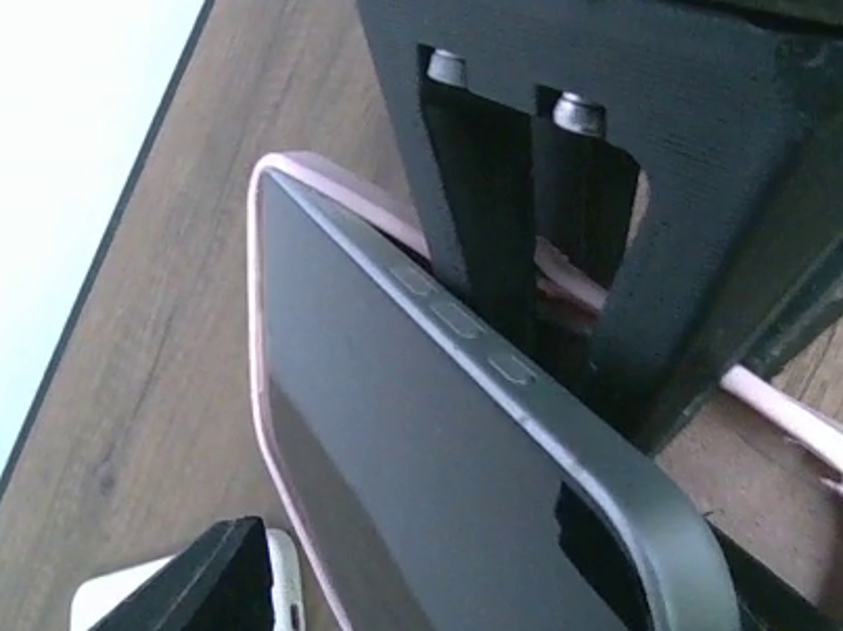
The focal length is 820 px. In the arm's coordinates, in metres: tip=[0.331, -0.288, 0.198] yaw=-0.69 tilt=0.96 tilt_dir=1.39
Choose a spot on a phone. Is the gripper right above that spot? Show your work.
Phone: pixel (526, 583)
Spot straight below the gripper: (465, 564)
Gap right in the image: about 0.013 m
Gap up in the image: about -0.002 m
Image right, in the arm's axes = (cos(yaw), sin(yaw)) = (cos(-0.69), sin(-0.69)) = (0.771, -0.637)
Image up, in the arm's axes = (-sin(yaw), cos(yaw)) = (0.637, 0.771)
Move = gap right * image right + gap up * image up = 0.013 * (0.771, -0.637) + (-0.002) * (0.637, 0.771) = (0.009, -0.010) m
Goal = tip + move = (0.331, -0.288) + (0.009, -0.010) = (0.340, -0.298) m
Distance to move = sqrt(0.009^2 + (-0.010)^2) = 0.013 m
Lined up (within 0.02 m)? 0.013 < 0.02, so yes
